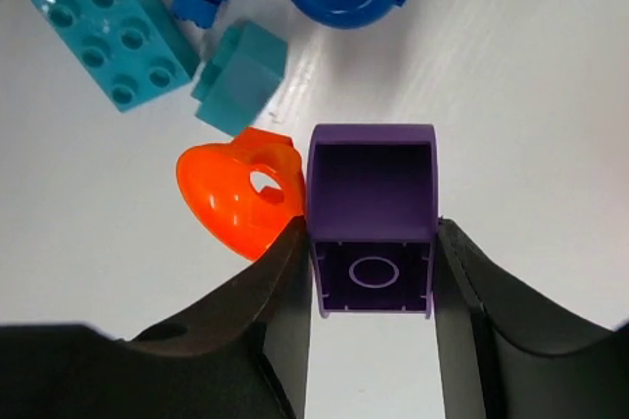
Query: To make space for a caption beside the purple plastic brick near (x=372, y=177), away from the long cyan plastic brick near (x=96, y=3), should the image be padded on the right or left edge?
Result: right
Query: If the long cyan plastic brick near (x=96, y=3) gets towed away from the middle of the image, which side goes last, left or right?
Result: right
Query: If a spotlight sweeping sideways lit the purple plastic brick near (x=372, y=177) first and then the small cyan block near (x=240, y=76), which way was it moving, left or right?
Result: left
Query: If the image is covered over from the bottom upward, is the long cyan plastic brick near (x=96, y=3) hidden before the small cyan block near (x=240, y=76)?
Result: no
